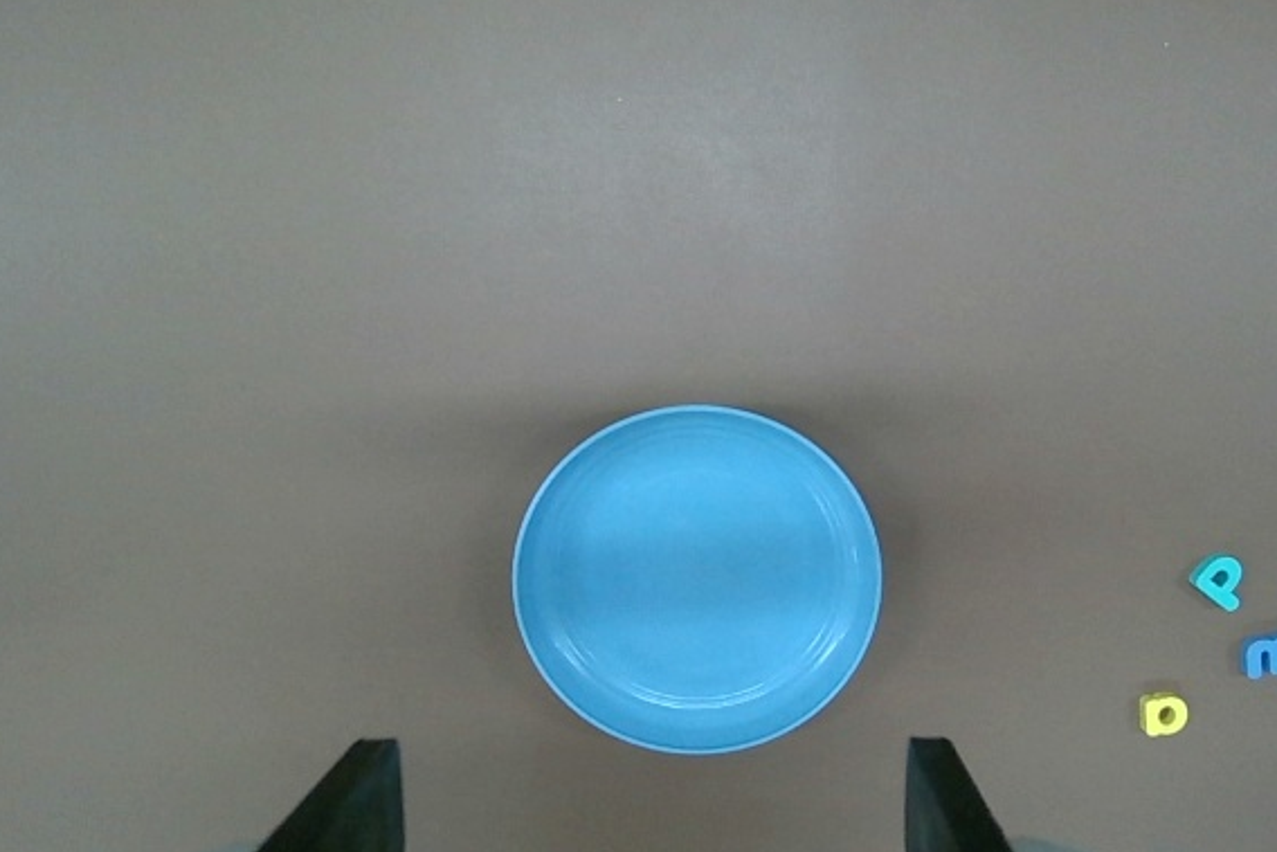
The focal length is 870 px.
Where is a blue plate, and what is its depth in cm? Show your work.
Location: (700, 567)
Edges: (513, 578), (880, 578)
Apparent size = 880 - 513 = 367 px
True size ≈ 19.7 cm
Distance from the camera = focal length * true size / apparent size = 870 * 19.7 / 367 = 46.7 cm
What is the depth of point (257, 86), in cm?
43.6
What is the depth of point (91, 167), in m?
0.441
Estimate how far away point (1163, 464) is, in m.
0.485
